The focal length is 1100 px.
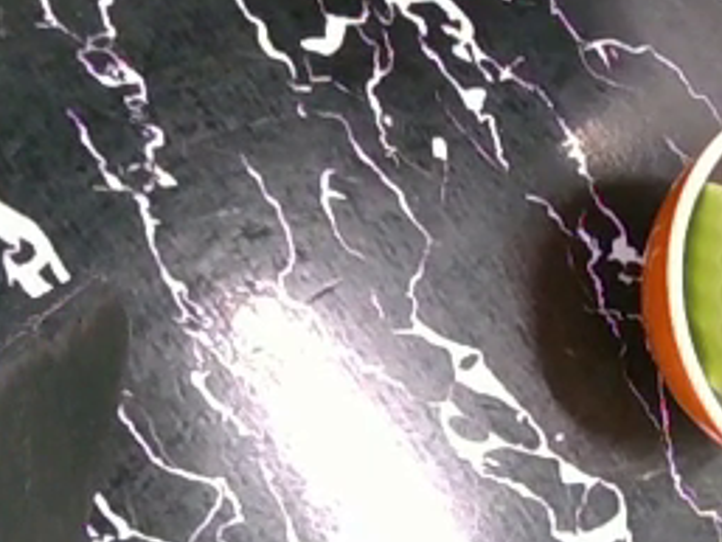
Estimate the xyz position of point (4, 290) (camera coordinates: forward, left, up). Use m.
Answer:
(0.293, 0.091, -0.005)

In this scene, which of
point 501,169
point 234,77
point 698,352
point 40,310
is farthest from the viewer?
point 501,169

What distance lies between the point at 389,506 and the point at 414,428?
0.02m

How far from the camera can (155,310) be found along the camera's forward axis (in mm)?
305

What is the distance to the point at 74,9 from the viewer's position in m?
0.31

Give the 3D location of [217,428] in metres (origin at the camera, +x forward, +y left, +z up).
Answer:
(0.306, 0.038, -0.042)

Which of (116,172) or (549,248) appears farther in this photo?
(549,248)

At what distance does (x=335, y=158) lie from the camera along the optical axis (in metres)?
0.33

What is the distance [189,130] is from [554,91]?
12.0 centimetres

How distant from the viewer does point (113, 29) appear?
31.0 cm

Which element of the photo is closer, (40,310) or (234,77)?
(40,310)

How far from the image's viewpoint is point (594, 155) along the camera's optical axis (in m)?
0.35

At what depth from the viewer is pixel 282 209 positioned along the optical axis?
0.32 meters

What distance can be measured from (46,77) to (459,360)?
0.14 meters

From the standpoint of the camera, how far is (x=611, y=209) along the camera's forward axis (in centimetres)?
35.4

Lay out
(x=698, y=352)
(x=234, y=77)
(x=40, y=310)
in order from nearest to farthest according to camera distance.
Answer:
(x=40, y=310) < (x=698, y=352) < (x=234, y=77)

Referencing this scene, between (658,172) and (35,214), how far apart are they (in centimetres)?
19.8

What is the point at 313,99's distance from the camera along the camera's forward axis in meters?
0.33

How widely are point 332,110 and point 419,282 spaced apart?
2.26 inches

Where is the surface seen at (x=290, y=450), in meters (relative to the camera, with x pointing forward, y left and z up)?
(0.312, 0.019, -0.049)

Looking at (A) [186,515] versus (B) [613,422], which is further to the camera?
(B) [613,422]

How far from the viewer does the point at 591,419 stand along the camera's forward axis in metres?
0.34

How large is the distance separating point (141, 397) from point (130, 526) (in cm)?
3.3
